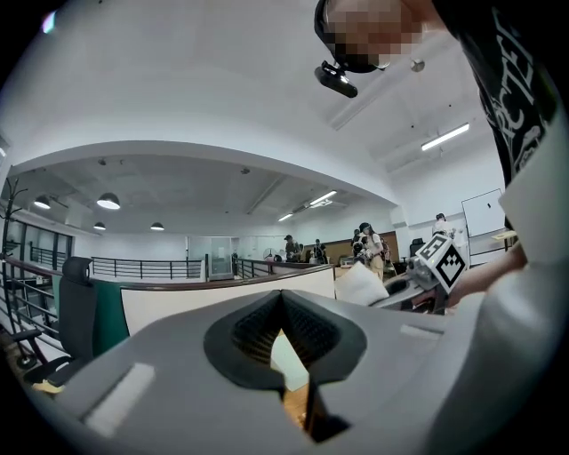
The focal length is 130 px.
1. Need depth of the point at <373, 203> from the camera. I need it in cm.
Estimated at 464.0 cm.
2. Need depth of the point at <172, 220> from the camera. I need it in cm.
Estimated at 503.0 cm.
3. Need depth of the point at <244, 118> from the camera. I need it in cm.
Estimated at 131.7 cm.
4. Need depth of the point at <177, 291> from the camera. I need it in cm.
Estimated at 70.8 cm.
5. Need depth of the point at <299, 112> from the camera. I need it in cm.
Estimated at 187.5 cm.
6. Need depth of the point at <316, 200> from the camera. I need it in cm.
Estimated at 485.2 cm.
